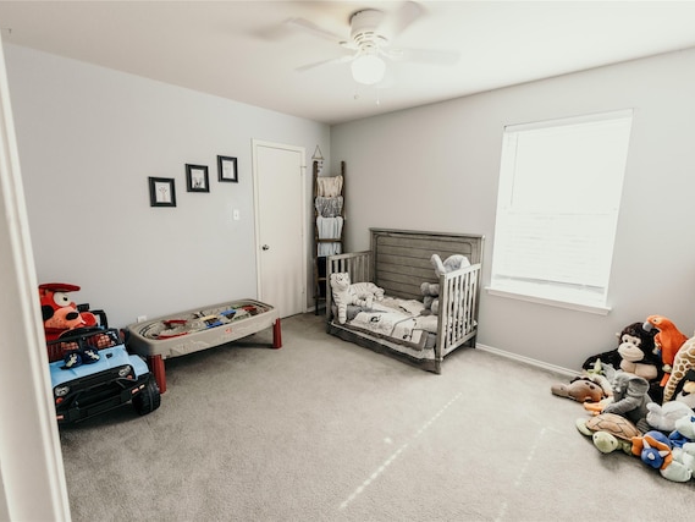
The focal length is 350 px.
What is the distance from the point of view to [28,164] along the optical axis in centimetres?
244

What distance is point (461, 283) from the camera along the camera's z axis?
9.80ft

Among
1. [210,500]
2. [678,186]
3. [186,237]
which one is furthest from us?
[186,237]

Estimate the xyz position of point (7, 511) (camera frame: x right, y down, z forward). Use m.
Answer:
(-0.34, 0.25, 0.35)

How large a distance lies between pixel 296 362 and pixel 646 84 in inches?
131

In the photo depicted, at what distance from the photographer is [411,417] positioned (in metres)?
2.28

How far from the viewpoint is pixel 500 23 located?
1.93 meters

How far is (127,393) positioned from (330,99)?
2.91 metres

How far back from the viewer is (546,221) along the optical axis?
2902 millimetres

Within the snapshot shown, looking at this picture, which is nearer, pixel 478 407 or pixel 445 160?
pixel 478 407

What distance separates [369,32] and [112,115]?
2153mm

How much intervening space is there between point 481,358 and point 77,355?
3066mm

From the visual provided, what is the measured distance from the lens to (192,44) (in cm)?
226

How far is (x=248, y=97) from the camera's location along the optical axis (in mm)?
3333

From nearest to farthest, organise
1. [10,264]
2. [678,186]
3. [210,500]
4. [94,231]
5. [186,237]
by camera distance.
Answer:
[10,264] → [210,500] → [678,186] → [94,231] → [186,237]

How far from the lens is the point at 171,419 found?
2283 millimetres

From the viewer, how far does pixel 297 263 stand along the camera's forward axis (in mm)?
4334

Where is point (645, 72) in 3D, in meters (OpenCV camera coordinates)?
(2.02, -1.27, 2.31)

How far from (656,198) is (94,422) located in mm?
4029

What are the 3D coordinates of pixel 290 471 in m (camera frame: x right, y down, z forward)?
(-0.30, 1.11, 1.84)

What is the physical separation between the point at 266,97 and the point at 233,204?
43.1 inches

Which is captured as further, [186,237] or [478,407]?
[186,237]

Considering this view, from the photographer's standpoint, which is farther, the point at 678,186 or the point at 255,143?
the point at 255,143
